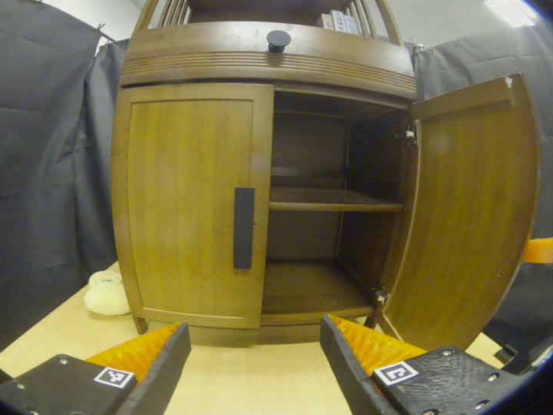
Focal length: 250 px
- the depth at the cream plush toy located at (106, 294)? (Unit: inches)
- Approximately 20.0 in.
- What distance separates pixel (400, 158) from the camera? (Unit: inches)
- Approximately 18.5 in.
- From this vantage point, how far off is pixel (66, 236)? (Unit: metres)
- Approximately 0.849 m.
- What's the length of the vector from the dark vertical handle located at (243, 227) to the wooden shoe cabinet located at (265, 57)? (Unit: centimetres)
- Approximately 33.7 cm.
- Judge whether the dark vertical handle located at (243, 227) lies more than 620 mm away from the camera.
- No.
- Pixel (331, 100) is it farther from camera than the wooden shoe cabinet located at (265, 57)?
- Yes.
